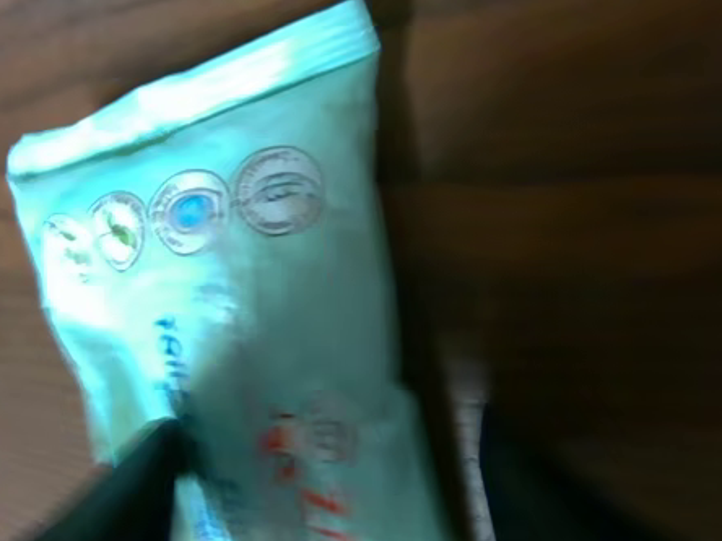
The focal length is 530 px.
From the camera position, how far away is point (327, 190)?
82 millimetres

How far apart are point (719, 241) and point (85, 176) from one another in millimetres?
104

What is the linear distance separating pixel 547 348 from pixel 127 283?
72mm

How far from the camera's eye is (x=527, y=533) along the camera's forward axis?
0.240ft

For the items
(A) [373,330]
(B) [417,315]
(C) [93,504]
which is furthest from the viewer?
(B) [417,315]

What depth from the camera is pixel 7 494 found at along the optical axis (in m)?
0.17

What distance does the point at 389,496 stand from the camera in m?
0.08

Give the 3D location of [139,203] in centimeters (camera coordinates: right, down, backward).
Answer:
(-3.7, -1.1, -8.5)

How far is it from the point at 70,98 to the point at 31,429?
10.7 cm

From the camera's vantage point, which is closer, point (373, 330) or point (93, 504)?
point (93, 504)

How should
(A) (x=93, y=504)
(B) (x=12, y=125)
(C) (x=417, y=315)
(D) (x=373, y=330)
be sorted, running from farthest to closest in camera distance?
(B) (x=12, y=125) > (C) (x=417, y=315) > (D) (x=373, y=330) > (A) (x=93, y=504)

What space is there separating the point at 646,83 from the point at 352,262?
0.05 meters

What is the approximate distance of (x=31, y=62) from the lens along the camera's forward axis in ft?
0.45

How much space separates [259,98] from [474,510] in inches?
3.40

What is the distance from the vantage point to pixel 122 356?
88 millimetres

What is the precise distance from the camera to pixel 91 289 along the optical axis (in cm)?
8.9

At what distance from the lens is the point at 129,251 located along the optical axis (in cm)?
8.5

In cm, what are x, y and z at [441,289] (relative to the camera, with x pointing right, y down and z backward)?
(1.5, 0.4, -10.0)

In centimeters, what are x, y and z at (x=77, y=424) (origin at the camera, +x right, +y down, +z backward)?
(-8.5, 4.7, -15.2)

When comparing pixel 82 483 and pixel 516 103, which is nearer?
pixel 516 103

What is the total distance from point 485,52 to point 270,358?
6.2cm

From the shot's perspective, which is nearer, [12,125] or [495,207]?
[495,207]

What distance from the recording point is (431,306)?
3.98 inches
